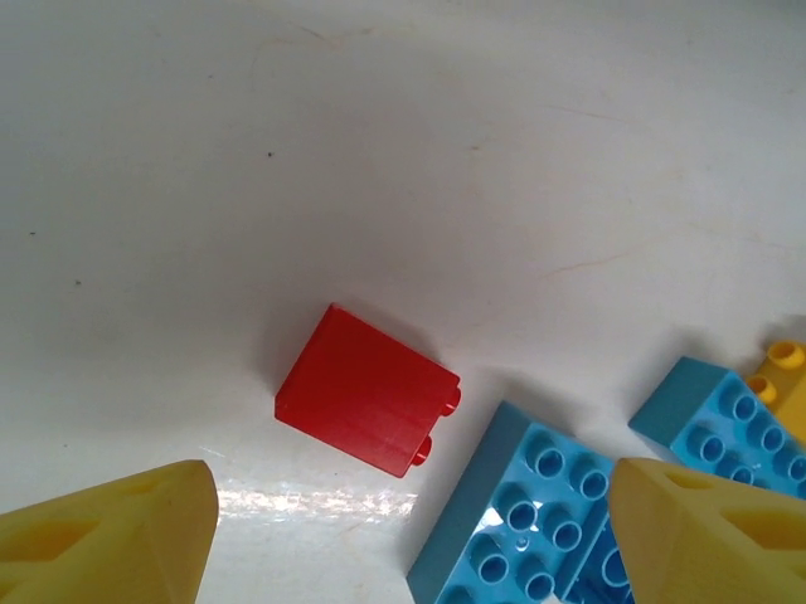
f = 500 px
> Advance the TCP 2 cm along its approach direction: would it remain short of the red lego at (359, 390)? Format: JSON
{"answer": true}
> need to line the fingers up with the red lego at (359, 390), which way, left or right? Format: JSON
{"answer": "left"}
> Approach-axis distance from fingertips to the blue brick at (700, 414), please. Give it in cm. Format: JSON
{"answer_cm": 5.0}
